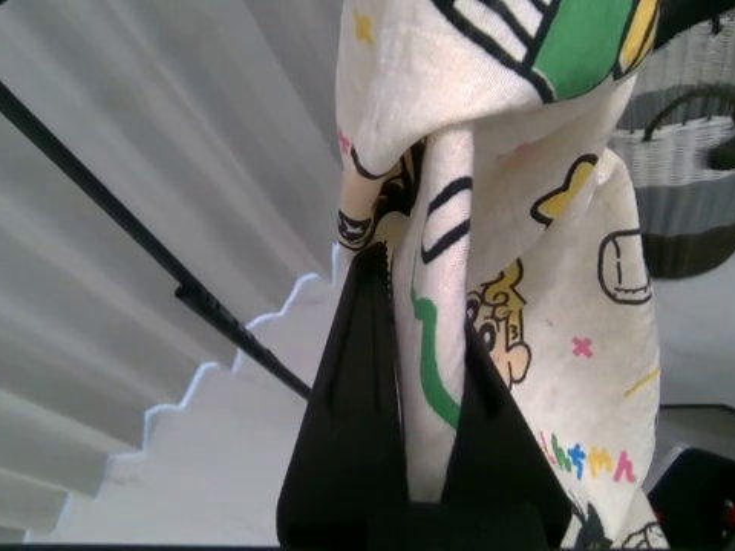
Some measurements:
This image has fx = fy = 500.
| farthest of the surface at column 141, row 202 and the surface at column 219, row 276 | surface at column 219, row 276 |
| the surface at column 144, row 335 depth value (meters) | 1.4 |
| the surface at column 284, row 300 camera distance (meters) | 1.6 |
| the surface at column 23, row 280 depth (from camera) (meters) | 1.1 |
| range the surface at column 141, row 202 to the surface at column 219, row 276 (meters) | 0.3 |
